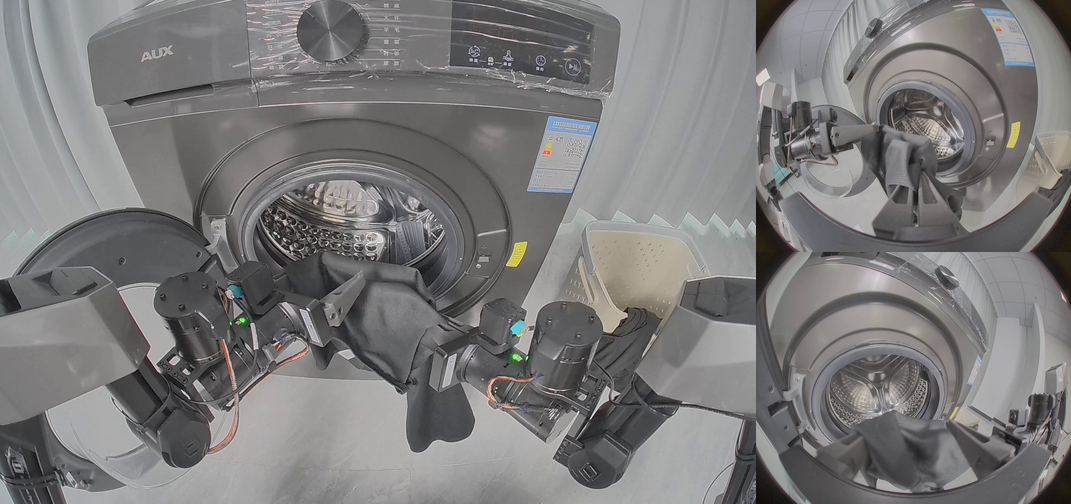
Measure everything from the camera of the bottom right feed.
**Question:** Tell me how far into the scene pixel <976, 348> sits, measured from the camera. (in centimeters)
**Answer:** around 22.7 centimeters

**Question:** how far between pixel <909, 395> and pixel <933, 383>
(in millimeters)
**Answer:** around 329 millimeters

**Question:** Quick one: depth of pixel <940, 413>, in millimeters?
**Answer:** around 254 millimeters

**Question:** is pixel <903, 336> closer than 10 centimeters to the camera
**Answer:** no

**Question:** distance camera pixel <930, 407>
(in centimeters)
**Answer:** around 27.2 centimeters

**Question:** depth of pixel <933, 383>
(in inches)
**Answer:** around 9.0 inches

